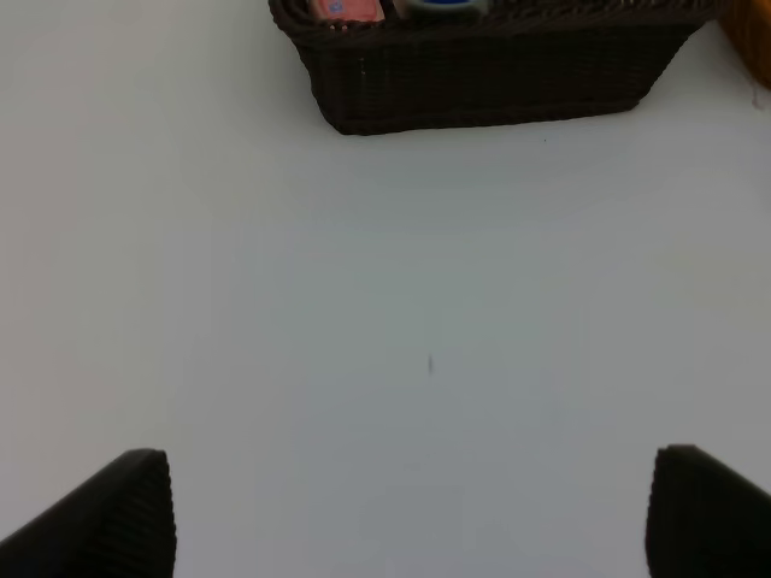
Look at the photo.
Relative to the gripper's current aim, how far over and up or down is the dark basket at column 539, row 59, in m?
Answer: The offset is 0.093 m to the right and 0.029 m up.
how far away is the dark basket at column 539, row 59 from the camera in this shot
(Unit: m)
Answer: About 0.473 m.
